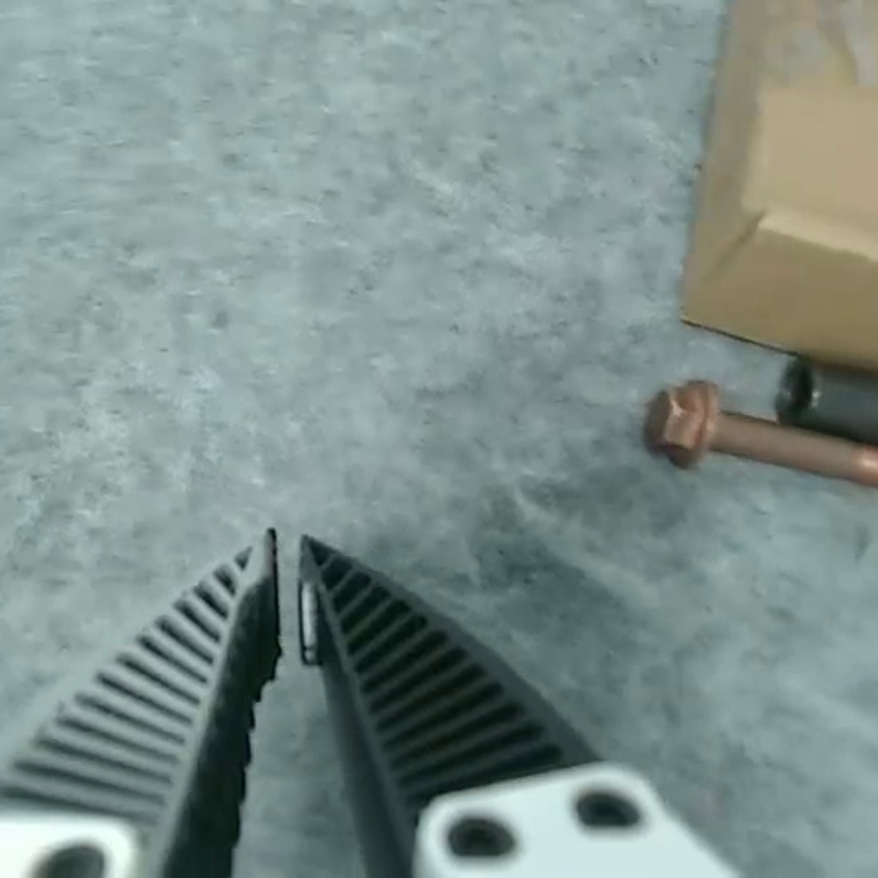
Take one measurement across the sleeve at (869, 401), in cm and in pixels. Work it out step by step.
Physical span ≈ 1.6 cm
Opposite edges: (861, 441), (876, 371)
Span in pixels = √((876 − 861)² + (441 − 371)²) = 72 px
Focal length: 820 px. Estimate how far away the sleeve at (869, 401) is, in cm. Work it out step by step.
Distance from the camera = focal length × physical span / span in pixels = 820 × 1.6 / 72 = 18.2 cm
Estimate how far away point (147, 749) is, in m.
0.09
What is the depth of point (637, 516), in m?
0.18
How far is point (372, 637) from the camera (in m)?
0.11
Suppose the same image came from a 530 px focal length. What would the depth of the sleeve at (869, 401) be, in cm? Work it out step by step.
Distance from the camera = focal length × physical span / span in pixels = 530 × 1.6 / 72 = 11.8 cm
